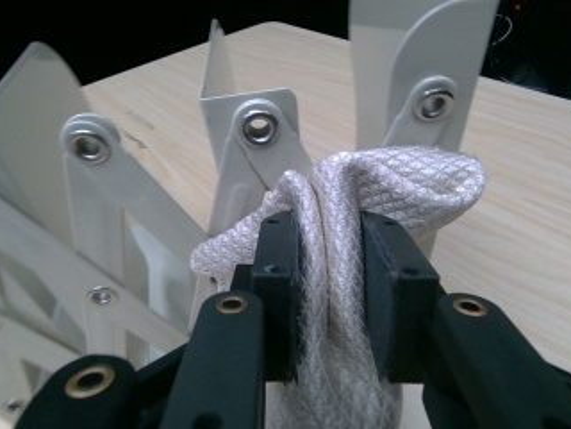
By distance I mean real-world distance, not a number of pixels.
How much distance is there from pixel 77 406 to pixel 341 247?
0.183ft

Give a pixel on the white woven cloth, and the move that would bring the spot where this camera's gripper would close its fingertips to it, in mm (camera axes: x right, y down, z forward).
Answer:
(357,269), offset (6, 6, -26)

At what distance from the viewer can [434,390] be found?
6.8 centimetres

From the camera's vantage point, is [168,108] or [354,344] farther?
[168,108]

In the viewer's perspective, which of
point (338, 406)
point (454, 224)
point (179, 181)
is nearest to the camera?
point (338, 406)

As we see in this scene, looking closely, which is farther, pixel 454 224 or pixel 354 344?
pixel 454 224

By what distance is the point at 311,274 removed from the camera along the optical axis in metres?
0.085

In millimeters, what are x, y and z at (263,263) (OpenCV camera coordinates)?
(-4, 9, 75)

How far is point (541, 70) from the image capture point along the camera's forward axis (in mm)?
1527

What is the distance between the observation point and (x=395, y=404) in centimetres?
8.0

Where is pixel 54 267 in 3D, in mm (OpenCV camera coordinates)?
(-62, 14, 105)

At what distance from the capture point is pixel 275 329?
74mm

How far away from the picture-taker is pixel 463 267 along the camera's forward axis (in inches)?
9.54

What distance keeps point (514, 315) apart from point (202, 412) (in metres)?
0.221

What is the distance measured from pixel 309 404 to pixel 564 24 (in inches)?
70.31

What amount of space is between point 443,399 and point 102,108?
18.78 inches

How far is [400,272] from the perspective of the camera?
0.070 m

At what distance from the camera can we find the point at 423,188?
0.088 metres
